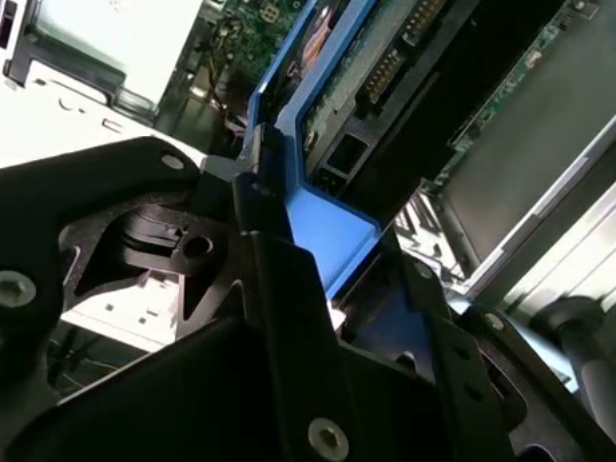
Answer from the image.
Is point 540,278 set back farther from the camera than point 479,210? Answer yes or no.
yes
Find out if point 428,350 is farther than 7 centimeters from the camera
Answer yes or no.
yes
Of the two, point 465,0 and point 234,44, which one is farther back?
The more distant is point 234,44.
